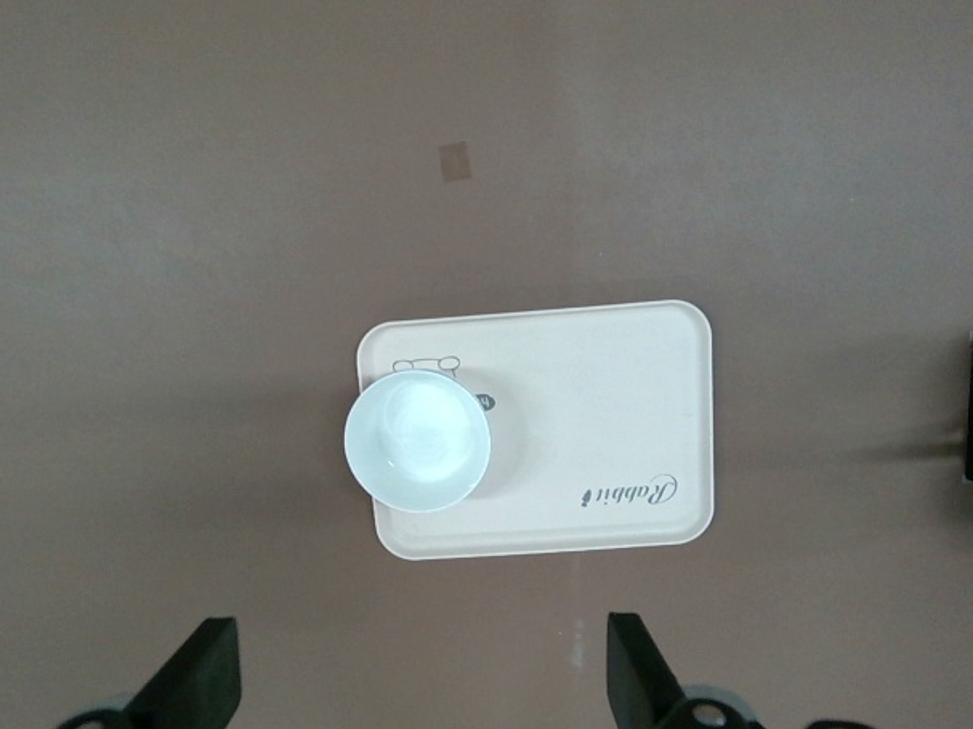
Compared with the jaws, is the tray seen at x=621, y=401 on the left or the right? right
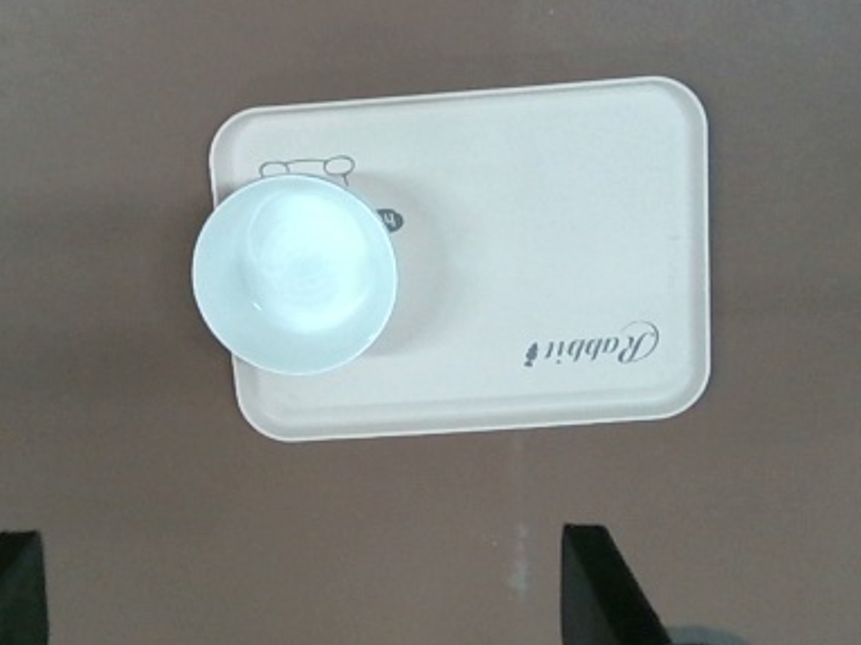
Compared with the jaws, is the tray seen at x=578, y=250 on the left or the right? right
